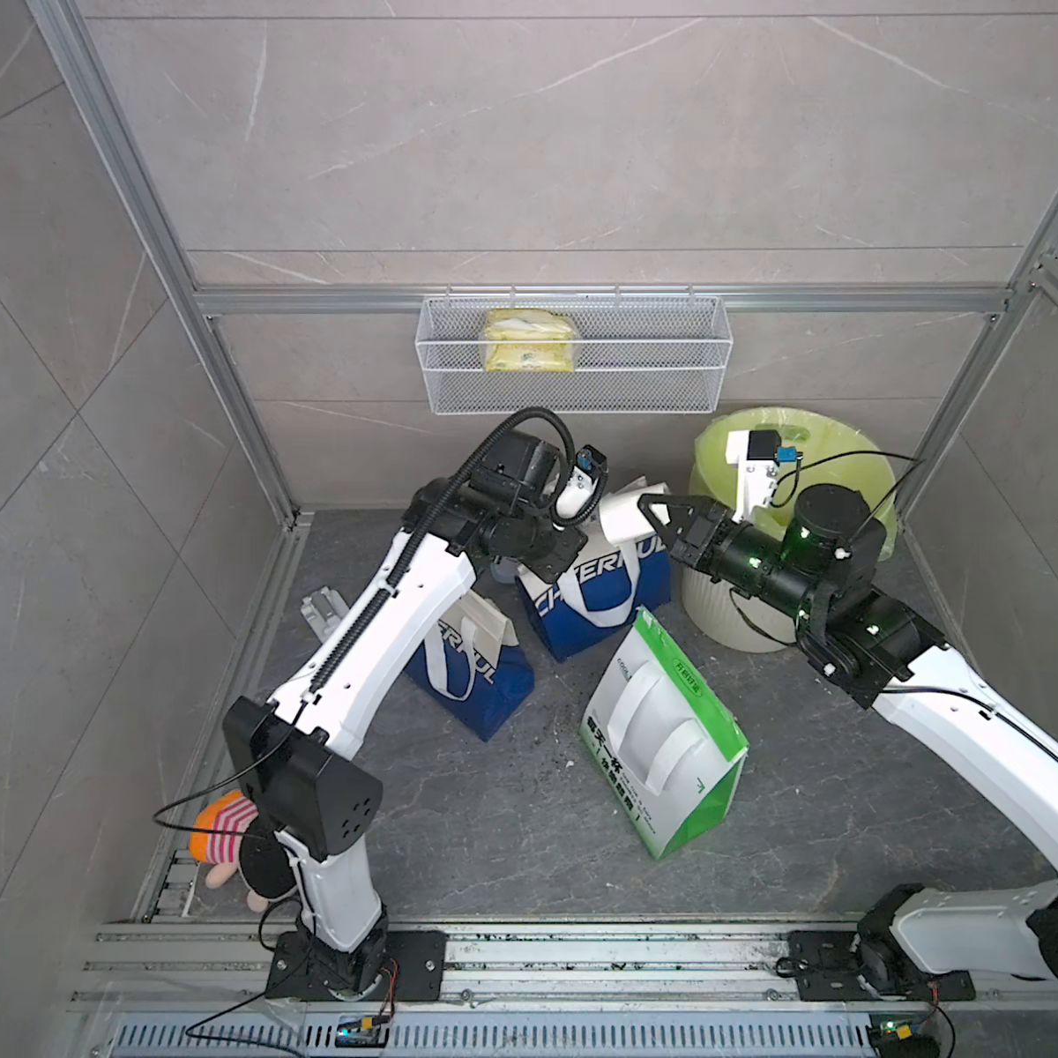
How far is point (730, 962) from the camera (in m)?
0.762
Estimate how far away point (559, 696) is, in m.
0.985
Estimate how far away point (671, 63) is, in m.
0.730
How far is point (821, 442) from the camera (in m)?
0.958
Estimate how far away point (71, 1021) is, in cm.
72.3
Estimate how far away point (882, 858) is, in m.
0.834
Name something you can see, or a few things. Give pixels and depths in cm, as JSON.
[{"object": "white wire mesh basket", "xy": [627, 357], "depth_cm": 90.6}, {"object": "yellow wet wipes pack", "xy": [516, 340], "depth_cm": 88.8}]
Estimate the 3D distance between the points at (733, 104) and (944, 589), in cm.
86.2
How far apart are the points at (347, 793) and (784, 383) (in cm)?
92.0
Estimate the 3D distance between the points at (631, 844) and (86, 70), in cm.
111.6
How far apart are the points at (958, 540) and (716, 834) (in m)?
0.681
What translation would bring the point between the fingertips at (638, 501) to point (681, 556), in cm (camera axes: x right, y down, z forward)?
3.0, 5.8, -7.7
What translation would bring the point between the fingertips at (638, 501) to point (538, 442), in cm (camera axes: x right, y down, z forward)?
-10.1, -4.9, -6.0
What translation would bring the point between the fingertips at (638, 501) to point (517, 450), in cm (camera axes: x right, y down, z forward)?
-11.9, -3.9, -7.7
